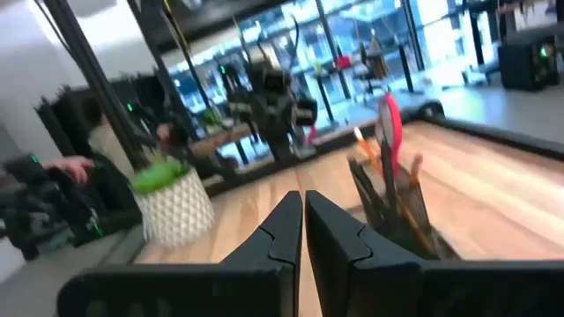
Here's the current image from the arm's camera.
What's the z-distance of the spot at (485, 104) from the camera? Tell me briefly.
3.04 m.
For this image, determine the depth of the spot at (420, 84). Answer in a sentence.
The camera is 4.09 m from the spot at (420, 84).
The spot at (391, 25) vs the spot at (58, 114): is the first one nearer the camera? True or false?
False
need distance the spot at (420, 84) to the spot at (485, 104)
Tell me briefly.
Straight line: 1.17 m.
Which object lies further away from the lens, the spot at (146, 96) or the spot at (210, 15)? Answer in a sentence.
That would be the spot at (210, 15).
I want to know how far the spot at (345, 36) is from the camera. Answer in a sentence.
It's roughly 4.01 m from the lens.
How long would a straight line from the spot at (58, 114) to the spot at (210, 15) be? Tell me briefly.
About 2.38 m apart.
